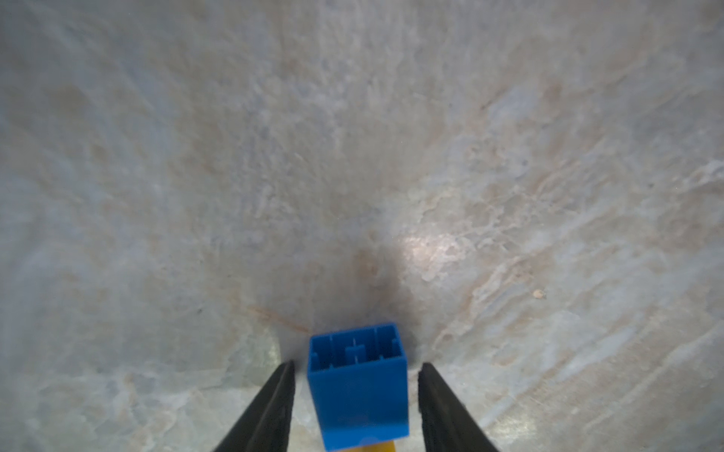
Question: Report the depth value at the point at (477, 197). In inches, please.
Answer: 3.1 inches

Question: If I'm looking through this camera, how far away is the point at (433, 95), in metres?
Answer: 0.067 metres

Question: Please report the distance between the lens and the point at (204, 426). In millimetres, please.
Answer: 103 millimetres

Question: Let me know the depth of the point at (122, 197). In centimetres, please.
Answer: 6.8 centimetres

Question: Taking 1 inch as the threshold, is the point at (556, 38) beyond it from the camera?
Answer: Yes

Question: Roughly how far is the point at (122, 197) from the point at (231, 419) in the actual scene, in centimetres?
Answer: 8.8 centimetres

